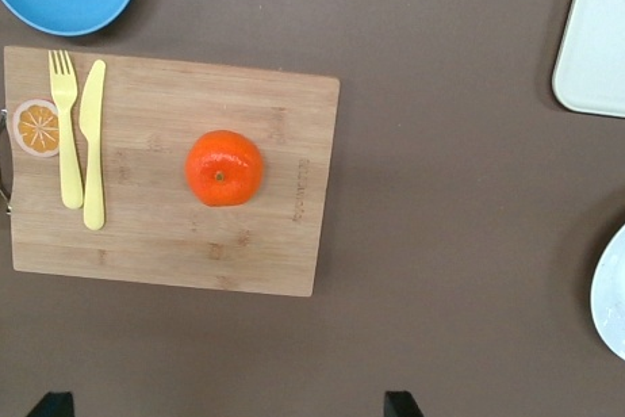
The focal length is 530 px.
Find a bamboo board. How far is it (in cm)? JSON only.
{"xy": [161, 238], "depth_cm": 56.7}
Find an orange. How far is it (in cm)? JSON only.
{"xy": [222, 164], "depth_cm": 48.4}
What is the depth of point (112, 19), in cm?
46.8
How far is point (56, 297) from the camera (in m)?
0.596
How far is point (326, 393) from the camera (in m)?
0.632
